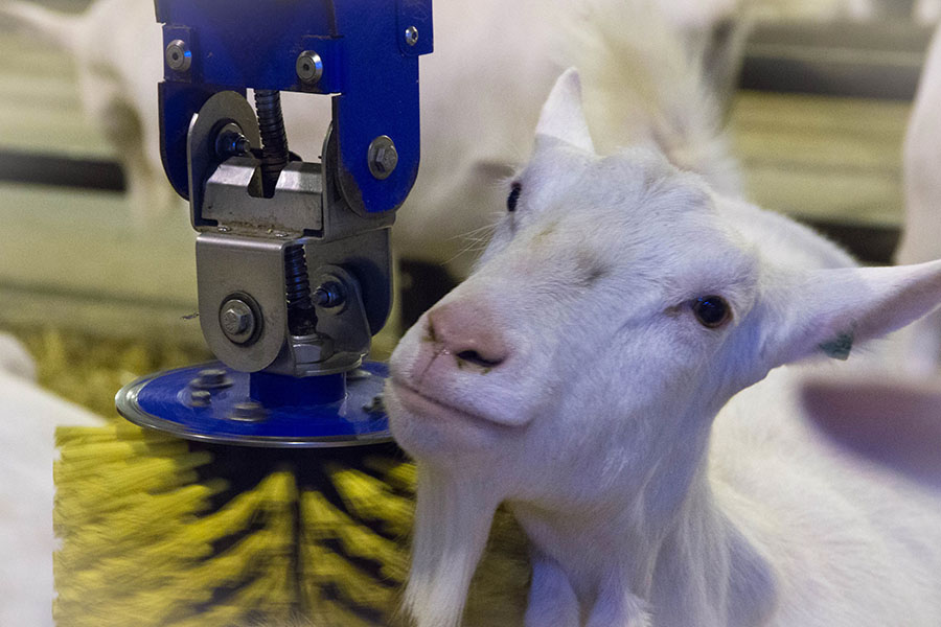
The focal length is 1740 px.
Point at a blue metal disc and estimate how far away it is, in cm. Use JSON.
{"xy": [261, 405], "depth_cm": 118.2}
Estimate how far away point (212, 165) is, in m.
1.175
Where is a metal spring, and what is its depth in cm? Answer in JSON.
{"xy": [271, 138], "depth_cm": 116.6}
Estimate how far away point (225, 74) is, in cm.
113.7
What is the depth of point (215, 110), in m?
1.171
